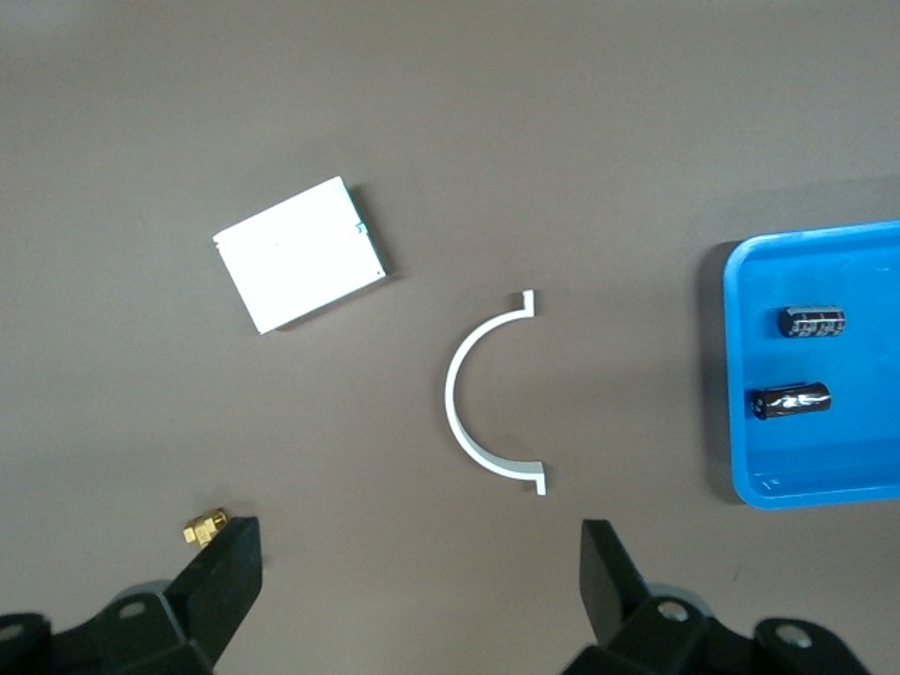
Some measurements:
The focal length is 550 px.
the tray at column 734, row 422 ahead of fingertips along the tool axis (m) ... 0.345
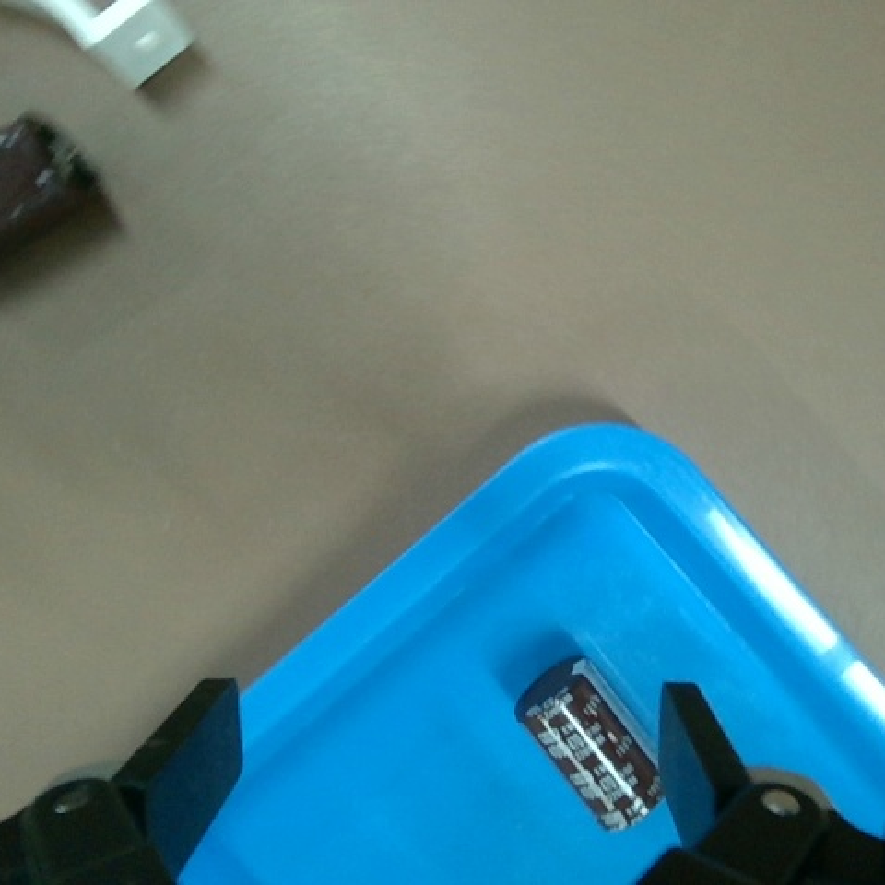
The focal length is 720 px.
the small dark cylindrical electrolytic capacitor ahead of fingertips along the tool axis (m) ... 0.056
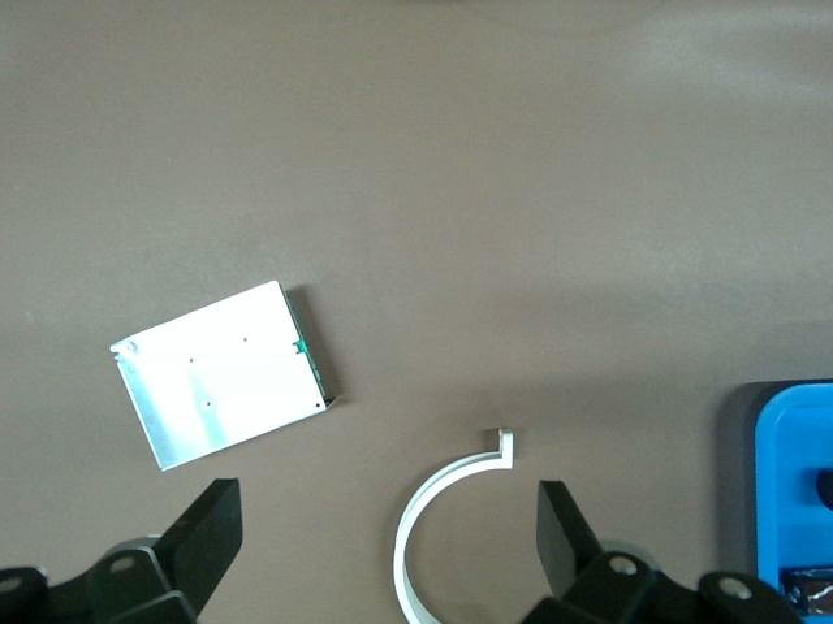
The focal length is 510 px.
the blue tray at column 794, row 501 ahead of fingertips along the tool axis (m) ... 0.219
